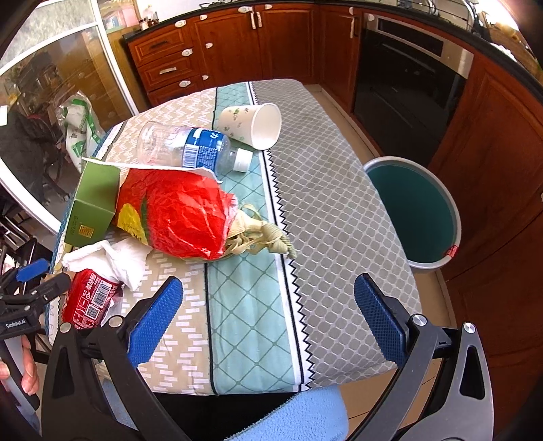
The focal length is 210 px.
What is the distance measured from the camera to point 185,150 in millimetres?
236

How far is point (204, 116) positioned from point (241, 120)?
0.546 ft

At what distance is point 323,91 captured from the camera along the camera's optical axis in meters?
1.284

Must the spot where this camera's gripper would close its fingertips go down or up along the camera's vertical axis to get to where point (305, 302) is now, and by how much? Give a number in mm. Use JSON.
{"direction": "down", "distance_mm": 46}

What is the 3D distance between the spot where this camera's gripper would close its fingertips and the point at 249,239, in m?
0.081

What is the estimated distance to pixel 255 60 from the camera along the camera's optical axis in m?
1.094

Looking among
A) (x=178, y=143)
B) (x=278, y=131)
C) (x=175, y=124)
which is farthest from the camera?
(x=175, y=124)

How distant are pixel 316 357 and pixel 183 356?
0.131 metres

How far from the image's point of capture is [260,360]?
162mm

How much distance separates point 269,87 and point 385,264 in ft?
1.521

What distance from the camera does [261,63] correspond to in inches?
44.10

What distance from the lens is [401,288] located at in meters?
0.183

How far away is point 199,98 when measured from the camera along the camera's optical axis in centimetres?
43.6

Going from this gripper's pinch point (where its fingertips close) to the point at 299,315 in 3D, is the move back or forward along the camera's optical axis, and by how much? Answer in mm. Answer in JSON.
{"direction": "forward", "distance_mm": 55}

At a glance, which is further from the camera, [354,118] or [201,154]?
[354,118]

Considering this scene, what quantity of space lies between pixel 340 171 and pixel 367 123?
851 mm

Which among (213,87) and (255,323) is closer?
(255,323)

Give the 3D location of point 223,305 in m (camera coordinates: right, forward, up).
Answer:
(-0.046, 0.195, -0.088)

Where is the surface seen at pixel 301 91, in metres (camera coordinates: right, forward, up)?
(0.078, 0.418, 0.298)

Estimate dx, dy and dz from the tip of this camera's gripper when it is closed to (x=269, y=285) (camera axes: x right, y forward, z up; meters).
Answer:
(0.000, 0.073, -0.031)

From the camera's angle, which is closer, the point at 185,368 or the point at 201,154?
the point at 185,368

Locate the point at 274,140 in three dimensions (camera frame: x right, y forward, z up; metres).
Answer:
(0.008, 0.314, 0.123)

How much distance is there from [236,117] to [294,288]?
24.3cm

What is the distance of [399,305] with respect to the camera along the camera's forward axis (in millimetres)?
73

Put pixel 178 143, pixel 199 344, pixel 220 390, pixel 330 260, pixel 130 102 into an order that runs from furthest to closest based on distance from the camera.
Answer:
pixel 130 102, pixel 178 143, pixel 330 260, pixel 199 344, pixel 220 390

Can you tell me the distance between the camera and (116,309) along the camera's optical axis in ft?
0.600

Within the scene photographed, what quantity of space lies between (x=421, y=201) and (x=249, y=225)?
0.399 m
